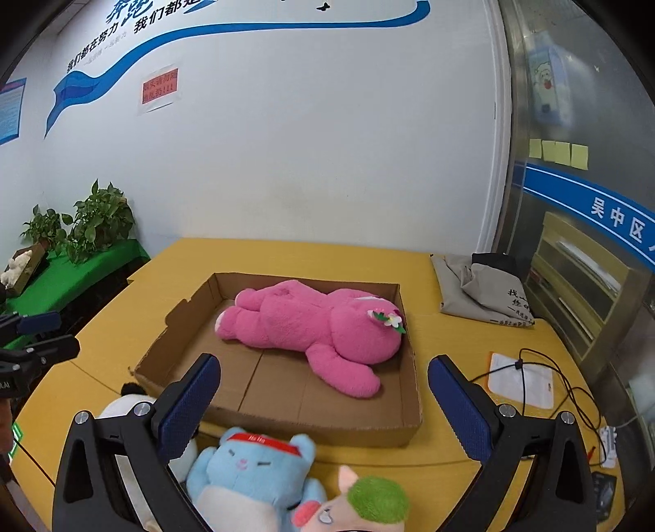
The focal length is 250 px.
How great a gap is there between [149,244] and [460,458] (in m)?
1.449

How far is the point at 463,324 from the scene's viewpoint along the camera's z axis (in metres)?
0.552

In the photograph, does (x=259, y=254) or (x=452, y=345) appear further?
(x=259, y=254)

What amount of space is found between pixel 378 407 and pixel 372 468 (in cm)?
10.6

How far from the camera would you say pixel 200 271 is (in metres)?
0.758

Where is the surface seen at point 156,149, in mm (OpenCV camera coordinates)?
(-740, -584, 808)

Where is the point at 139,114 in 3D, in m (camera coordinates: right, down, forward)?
(-0.849, -0.766, 0.716)

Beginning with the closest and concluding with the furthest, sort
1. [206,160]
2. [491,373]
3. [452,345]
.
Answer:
[491,373], [452,345], [206,160]

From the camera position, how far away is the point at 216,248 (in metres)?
0.920

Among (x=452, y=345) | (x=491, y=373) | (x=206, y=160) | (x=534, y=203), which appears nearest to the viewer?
(x=491, y=373)

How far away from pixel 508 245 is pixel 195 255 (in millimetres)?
1235

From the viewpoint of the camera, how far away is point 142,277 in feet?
2.349

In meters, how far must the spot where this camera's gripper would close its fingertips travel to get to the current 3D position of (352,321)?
0.283

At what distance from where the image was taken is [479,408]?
0.065 metres

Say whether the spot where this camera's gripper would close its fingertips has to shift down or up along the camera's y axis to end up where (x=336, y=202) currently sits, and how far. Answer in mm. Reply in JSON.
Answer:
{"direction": "up", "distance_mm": 324}

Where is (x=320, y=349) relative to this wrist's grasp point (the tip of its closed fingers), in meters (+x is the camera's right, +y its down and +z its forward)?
(-0.008, 0.077, 0.283)

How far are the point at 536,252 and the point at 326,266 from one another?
75.4 cm

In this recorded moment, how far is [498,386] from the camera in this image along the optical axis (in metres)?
0.379

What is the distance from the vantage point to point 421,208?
2.758ft

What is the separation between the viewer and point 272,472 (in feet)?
0.679

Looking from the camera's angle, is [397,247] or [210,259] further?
[397,247]

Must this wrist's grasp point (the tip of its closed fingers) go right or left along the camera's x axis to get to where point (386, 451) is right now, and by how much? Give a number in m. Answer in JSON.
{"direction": "right", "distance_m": 0.090}

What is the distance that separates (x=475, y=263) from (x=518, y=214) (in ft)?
1.073

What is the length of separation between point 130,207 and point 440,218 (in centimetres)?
144.1

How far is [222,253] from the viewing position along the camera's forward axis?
34.71 inches

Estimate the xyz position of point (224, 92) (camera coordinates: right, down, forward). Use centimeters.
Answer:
(-37.3, -70.6, 68.2)
